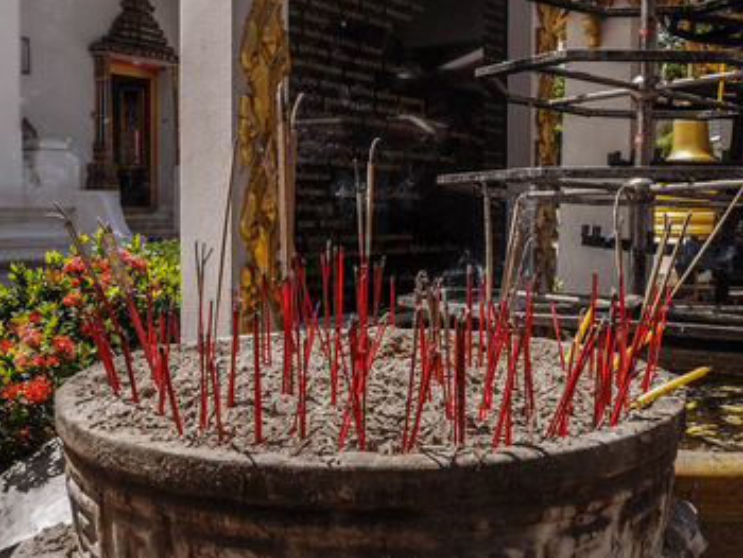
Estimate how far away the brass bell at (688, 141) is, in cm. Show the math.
Opposite edges: (666, 158), (715, 158)
Physical size ≈ 20.6 cm
Apparent size = 715 - 666 = 49 px
Focal length ≈ 800 px
Distance = focal length · physical size / apparent size = 800 · 20.6 / 49 = 336.3 cm
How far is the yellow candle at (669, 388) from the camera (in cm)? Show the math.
Opposite edges: (629, 407), (710, 367)
Physical size ≈ 14.9 cm
Apparent size = √((710 - 629)² + (407 - 367)²) = 90 px
Distance = focal length · physical size / apparent size = 800 · 14.9 / 90 = 132.4 cm
